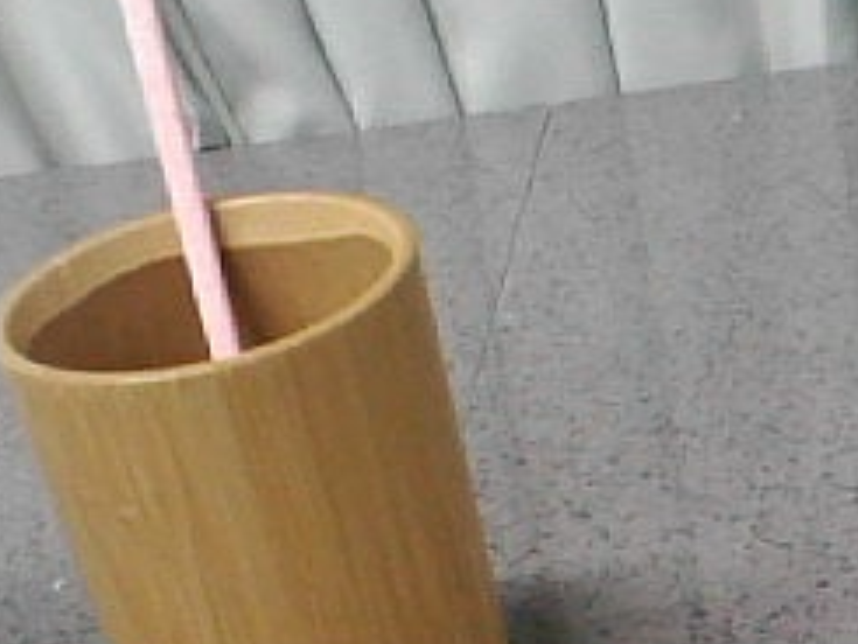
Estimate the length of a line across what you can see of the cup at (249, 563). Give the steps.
Actual span ≈ 7.5 cm
Opposite edges: (97, 598), (476, 513)
Apparent span = sqrt((476 - 97)^2 + (598 - 513)^2) = 388 px
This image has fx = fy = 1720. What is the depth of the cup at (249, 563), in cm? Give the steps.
Distance = focal length * actual span / apparent span = 1720 * 7.5 / 388 = 33.2 cm
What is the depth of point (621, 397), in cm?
53.4
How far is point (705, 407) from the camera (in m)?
0.519
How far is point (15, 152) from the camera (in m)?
0.798
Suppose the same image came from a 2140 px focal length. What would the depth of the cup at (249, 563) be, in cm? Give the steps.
Distance = focal length * actual span / apparent span = 2140 * 7.5 / 388 = 41.4 cm
